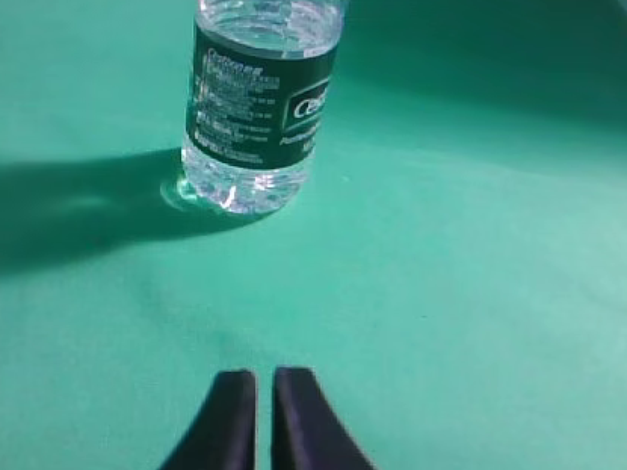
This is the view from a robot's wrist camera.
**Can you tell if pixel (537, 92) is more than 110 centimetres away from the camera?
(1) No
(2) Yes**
(1) No

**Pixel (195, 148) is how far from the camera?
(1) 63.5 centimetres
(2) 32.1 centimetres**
(2) 32.1 centimetres

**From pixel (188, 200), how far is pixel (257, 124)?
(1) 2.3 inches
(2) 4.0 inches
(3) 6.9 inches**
(1) 2.3 inches

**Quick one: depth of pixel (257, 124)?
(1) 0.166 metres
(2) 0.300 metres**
(2) 0.300 metres

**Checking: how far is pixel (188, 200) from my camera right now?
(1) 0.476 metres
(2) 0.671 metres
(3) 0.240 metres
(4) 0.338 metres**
(4) 0.338 metres

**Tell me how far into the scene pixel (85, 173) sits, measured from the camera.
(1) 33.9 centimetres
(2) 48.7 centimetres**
(1) 33.9 centimetres

